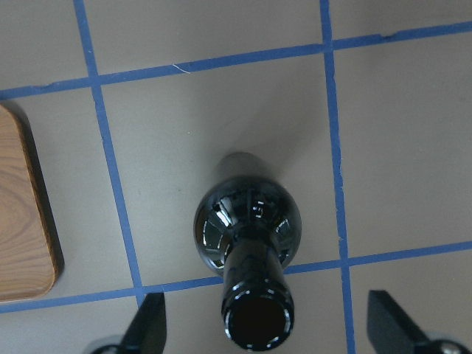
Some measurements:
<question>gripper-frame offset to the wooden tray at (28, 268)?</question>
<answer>Left: 255 millimeters; down: 72 millimeters; forward: 222 millimeters.</answer>
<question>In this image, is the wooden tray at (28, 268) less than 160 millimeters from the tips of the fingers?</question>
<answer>Nope.</answer>
